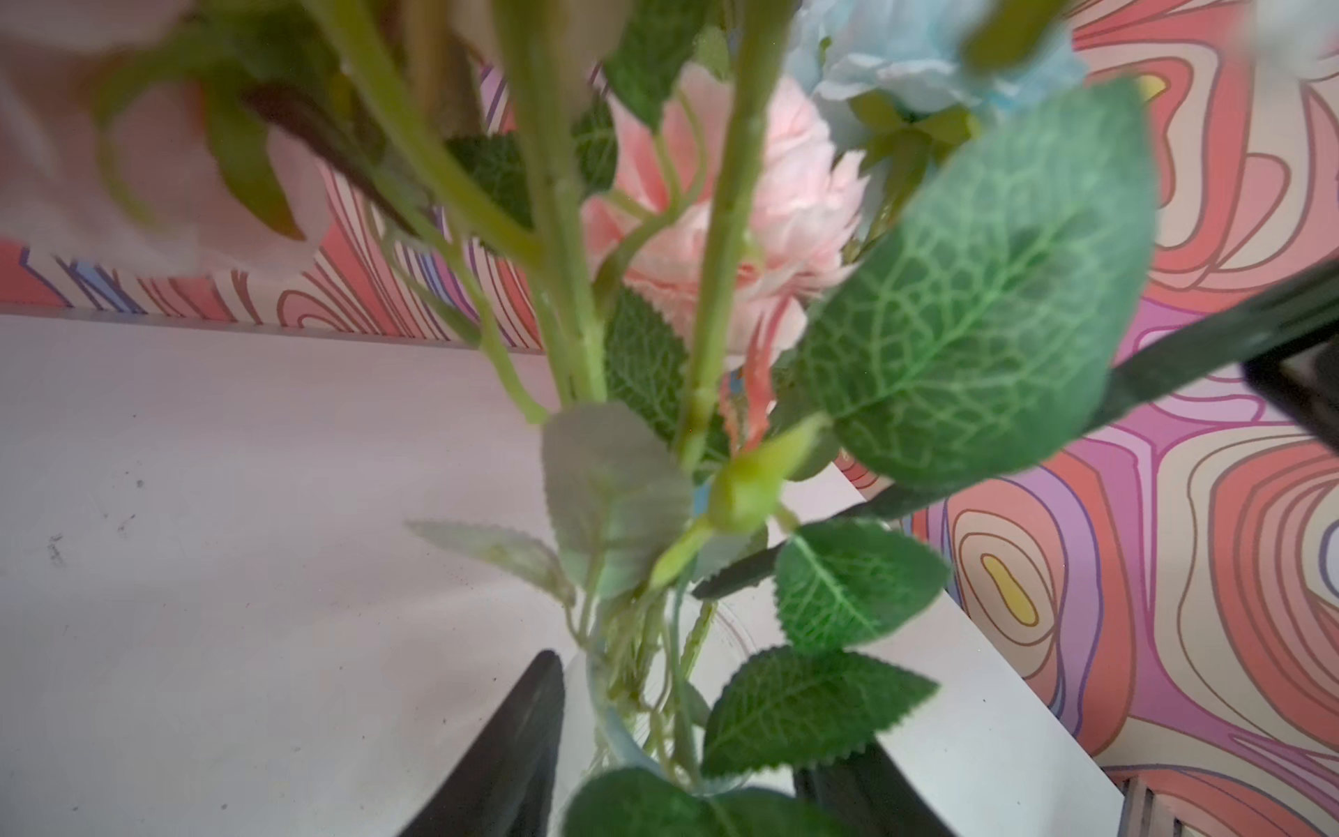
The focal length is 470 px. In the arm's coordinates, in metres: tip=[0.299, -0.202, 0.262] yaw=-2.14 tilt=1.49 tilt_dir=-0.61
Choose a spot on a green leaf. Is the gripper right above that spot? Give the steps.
Green leaf: pixel (802, 707)
Going straight down, the gripper lands at: (670, 681)
Offset right in the image ≈ 0.008 m
Offset up in the image ≈ -0.015 m
Image right, in the arm's axes = (cos(yaw), sin(yaw)) = (cos(-2.14), sin(-2.14)) = (-0.539, -0.842)
Image up, in the arm's axes = (-sin(yaw), cos(yaw)) = (0.842, -0.539)
Move = offset right * image right + offset up * image up = 0.008 * (-0.539, -0.842) + (-0.015) * (0.842, -0.539) = (-0.017, 0.001) m
New position = tip + move = (0.299, -0.202) + (-0.017, 0.001) = (0.282, -0.201) m
Length of the move = sqrt((-0.017)^2 + 0.001^2) = 0.017 m
Lined up (within 0.02 m)? 0.017 < 0.02, so yes
